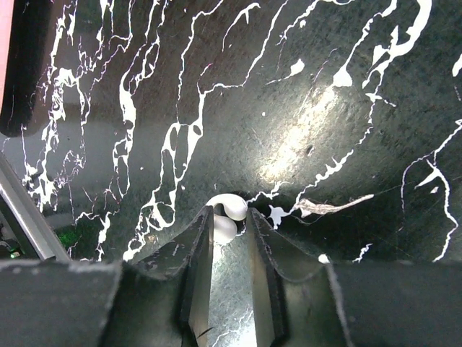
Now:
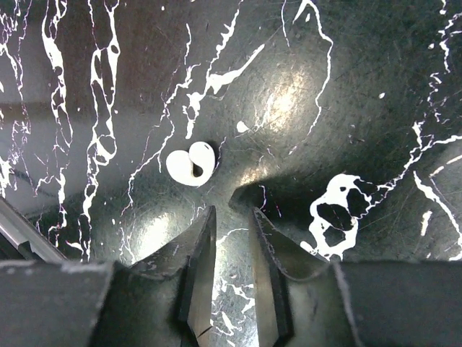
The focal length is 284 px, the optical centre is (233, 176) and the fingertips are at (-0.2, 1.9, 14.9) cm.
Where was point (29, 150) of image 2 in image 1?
[78, 182]
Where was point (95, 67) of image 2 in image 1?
[170, 138]
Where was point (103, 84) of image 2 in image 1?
[175, 157]
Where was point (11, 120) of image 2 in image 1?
[66, 148]
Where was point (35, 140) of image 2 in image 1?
[86, 176]
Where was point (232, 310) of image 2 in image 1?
out of view
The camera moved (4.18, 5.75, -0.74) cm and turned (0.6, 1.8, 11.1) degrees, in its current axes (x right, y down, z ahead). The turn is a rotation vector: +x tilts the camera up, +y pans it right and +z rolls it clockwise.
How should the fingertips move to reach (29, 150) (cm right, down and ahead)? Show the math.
Same point in image 1: (78, 182)
Lens distortion: small
With the camera's turn undone = (78, 182) rotated by (-0.6, -1.8, -11.1) degrees = (71, 216)
Shift in y = 216 - 150 = 66 px
Pixels from centre = 216 - 176 = 40 px
Depth = (focal length * move down - pixels from centre * move ahead) / shift = (284 * 5.75 - 40 * (-0.74)) / 66 = (1633 - (-29.6)) / 66 = 1662.6 / 66 = 25.2 cm
Right of the camera ~ -18.4 cm
Down from the camera ~ -2.3 cm
From the fingertips = (right, down, depth) - fingertips = (-18.4, -2.3, 25.2) - (-0.2, 1.9, 14.9) = (-18.2, -4.2, 10.3) cm
Between the fingers? no
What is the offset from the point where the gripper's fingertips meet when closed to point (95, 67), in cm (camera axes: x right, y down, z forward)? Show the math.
Same point in image 1: (170, 138)
Lens distortion: small
With the camera's turn undone = (170, 138) rotated by (-0.6, -1.8, -11.1) degrees = (155, 155)
Shift in y = 155 - 67 = 88 px
Pixels from centre = 155 - 176 = -21 px
Depth = (focal length * move down - pixels from centre * move ahead) / shift = (284 * 5.75 - (-21) * (-0.74)) / 88 = (1633 - 15.54) / 88 = 1617.46 / 88 = 18.4 cm
Right of the camera = (x - centre x) * depth / focal length = (95 - 233) * 18.4 / 284 = -8.9 cm
Down from the camera = (y - centre y) * depth / focal length = (67 - 176) * 18.4 / 284 = -7.1 cm
From the fingertips = (right, down, depth) - fingertips = (-8.9, -7.1, 18.4) - (-0.2, 1.9, 14.9) = (-8.7, -9.0, 3.5) cm
Between the fingers? no
